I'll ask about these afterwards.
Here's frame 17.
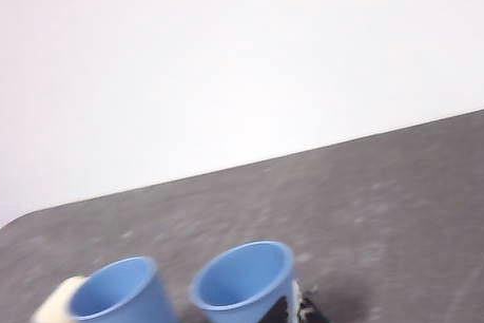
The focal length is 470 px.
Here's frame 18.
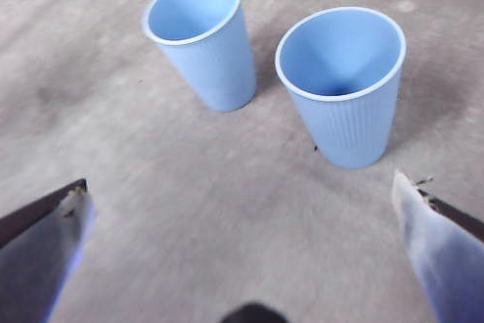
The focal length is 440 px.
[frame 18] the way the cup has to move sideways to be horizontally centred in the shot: left.
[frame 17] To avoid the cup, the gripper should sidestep right.
